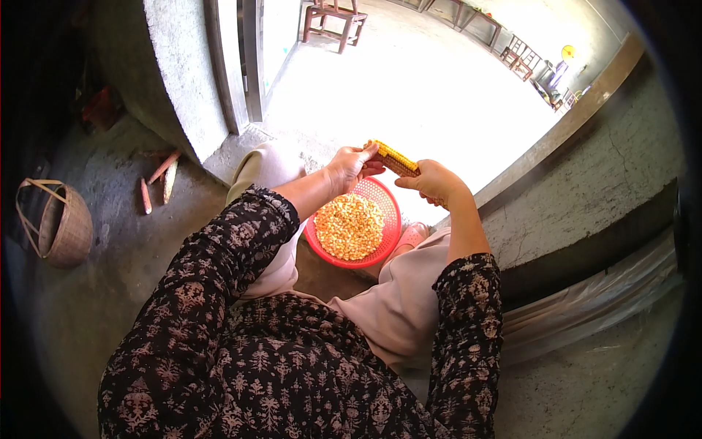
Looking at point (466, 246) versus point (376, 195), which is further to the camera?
point (376, 195)

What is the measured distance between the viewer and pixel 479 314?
0.24m

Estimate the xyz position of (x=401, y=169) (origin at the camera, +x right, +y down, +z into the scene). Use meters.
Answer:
(0.096, -0.097, 0.400)

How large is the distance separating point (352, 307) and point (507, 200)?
44.0 cm

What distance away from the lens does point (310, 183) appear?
335mm

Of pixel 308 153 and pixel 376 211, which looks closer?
pixel 376 211

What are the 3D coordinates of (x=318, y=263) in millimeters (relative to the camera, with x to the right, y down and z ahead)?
(-109, 147, 790)

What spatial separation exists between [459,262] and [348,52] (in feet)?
5.38

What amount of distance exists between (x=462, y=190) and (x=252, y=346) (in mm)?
343

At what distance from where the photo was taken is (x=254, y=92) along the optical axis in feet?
2.35

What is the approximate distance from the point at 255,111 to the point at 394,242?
755 millimetres

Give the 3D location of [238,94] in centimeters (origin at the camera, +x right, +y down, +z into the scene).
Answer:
(-41.4, -47.4, 67.0)

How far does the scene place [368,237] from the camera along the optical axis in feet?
2.43

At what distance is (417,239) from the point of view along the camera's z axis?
74.6cm

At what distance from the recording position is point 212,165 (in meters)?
0.79

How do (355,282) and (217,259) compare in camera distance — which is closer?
(217,259)

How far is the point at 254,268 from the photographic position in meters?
0.29

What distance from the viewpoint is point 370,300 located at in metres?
0.41

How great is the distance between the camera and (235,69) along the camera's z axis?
0.57m

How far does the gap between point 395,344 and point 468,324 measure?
138 millimetres

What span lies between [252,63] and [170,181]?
61.2 cm

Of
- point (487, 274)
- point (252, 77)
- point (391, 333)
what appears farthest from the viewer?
point (252, 77)

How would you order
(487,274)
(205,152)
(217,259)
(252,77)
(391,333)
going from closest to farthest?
(217,259) → (487,274) → (391,333) → (252,77) → (205,152)
